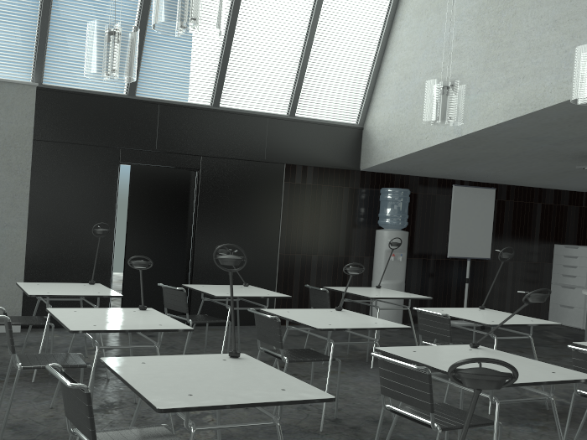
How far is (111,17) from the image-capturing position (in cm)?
782

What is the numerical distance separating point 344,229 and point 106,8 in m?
3.86

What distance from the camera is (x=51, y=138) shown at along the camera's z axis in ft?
25.5

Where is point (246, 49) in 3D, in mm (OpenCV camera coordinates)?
(-535, -1963, 8558)

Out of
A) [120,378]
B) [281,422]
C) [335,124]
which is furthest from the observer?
[335,124]

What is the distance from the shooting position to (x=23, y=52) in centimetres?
759

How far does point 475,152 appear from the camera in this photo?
339 inches

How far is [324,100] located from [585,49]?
446cm

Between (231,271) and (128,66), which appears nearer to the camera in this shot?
(231,271)

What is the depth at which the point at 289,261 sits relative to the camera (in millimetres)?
9103

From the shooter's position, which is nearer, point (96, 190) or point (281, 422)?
point (281, 422)

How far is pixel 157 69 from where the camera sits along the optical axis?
26.8 ft

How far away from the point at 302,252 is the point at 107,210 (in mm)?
2450

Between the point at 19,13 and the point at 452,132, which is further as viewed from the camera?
the point at 452,132

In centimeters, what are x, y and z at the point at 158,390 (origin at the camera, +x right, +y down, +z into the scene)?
(-51, 64, 276)

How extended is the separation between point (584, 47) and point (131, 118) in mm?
4865

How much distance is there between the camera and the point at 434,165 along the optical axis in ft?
30.4

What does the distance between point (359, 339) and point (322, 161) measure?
7.54 ft

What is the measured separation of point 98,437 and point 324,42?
6746mm

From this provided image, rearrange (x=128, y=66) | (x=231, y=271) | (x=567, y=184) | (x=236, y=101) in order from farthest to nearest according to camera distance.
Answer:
(x=567, y=184)
(x=236, y=101)
(x=128, y=66)
(x=231, y=271)

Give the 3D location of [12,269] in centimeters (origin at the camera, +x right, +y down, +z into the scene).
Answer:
(-284, 50, 745)

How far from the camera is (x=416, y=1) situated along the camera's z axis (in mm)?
8749

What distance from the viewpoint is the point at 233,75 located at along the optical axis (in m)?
8.61
